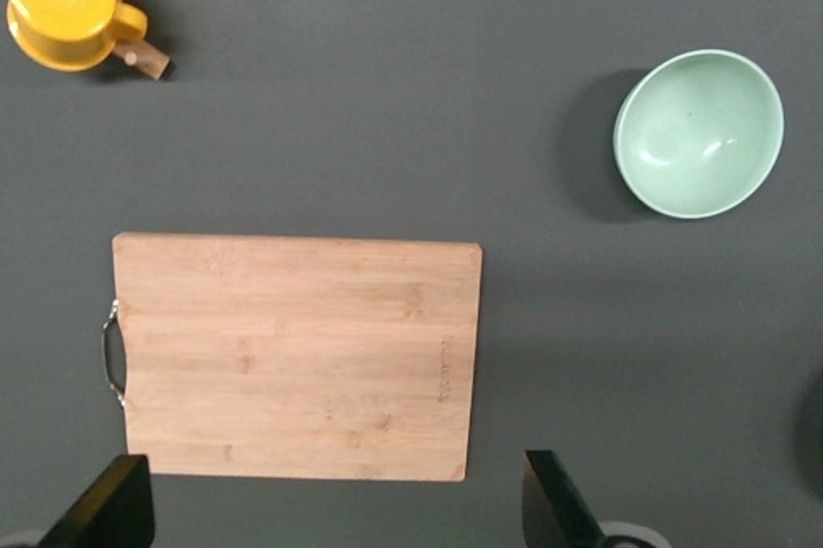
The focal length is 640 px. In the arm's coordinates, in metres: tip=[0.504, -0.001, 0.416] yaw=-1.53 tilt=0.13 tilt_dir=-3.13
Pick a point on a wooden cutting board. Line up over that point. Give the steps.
Wooden cutting board: at (288, 356)
Where the gripper would land: (369, 222)
Offset right in the picture ≈ -0.080 m
Offset up in the picture ≈ -0.124 m
Picture right, in the arm's axes = (cos(yaw), sin(yaw)) = (cos(-1.53), sin(-1.53)) = (0.041, -0.999)
Picture up, in the arm's axes = (-sin(yaw), cos(yaw)) = (0.999, 0.041)
Move = offset right × picture right + offset up × picture up = -0.080 × (0.041, -0.999) + (-0.124) × (0.999, 0.041) = (-0.127, 0.075) m
Goal = tip + move = (0.504, -0.001) + (-0.127, 0.075) = (0.377, 0.074) m
Distance to move = √((-0.127)² + 0.075²) = 0.147 m
Lined up already (within 0.02 m)? 0.147 ≥ 0.02, so no
